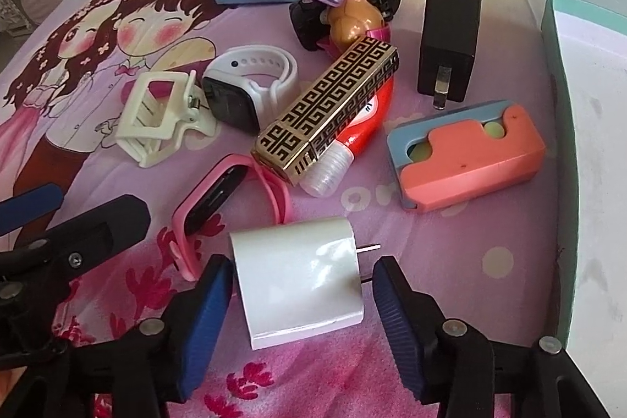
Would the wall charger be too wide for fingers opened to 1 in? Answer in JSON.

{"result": true}

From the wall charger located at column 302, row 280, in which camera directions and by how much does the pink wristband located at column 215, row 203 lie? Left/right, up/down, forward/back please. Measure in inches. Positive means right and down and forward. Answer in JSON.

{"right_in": -1.6, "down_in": -0.9, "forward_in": 1.7}

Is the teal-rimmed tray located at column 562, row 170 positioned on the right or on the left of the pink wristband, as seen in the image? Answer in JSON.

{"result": "right"}

